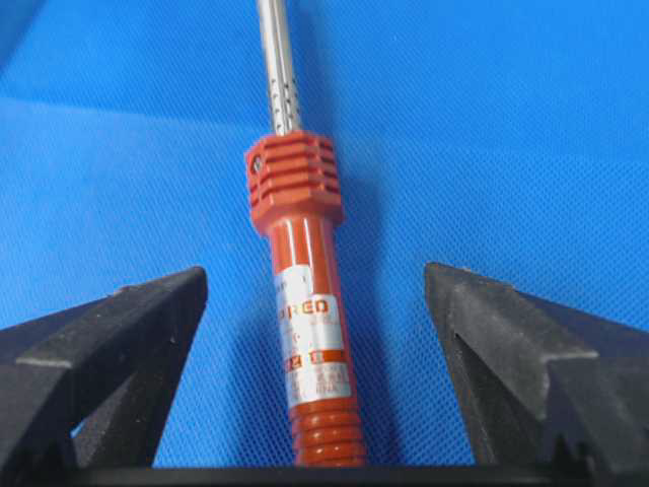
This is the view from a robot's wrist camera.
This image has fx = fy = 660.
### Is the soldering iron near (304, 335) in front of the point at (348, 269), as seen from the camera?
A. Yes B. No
A.

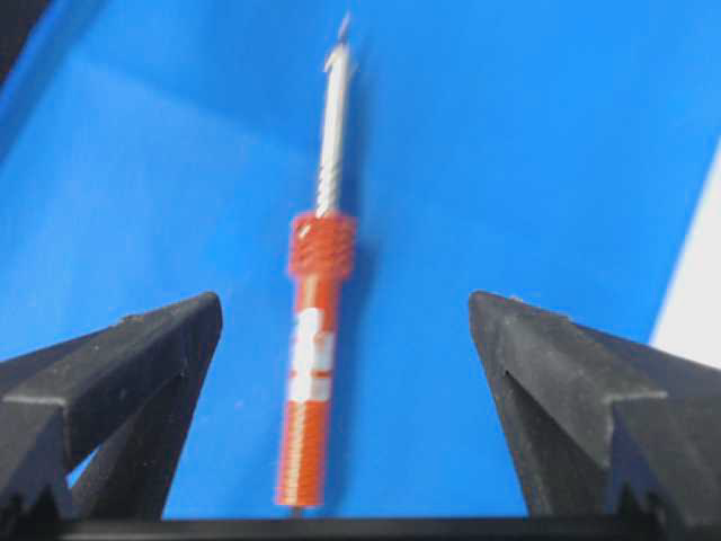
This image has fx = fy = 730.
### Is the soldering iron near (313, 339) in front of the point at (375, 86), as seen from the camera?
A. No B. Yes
B.

